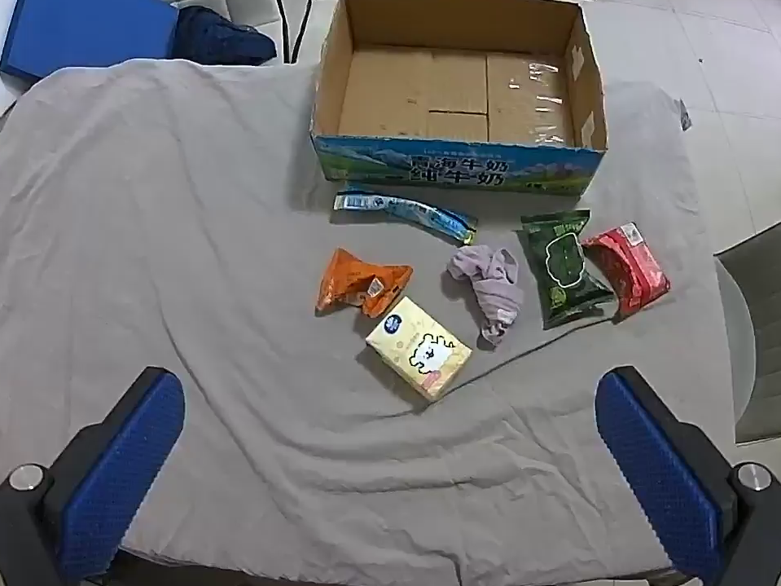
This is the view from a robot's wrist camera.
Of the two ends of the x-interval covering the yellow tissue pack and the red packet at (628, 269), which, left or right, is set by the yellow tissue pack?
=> left
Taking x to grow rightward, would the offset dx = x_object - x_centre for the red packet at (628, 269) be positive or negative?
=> positive
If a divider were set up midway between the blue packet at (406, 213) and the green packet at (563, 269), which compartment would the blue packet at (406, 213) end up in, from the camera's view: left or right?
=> left
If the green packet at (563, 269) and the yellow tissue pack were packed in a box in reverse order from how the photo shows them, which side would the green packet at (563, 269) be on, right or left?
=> left
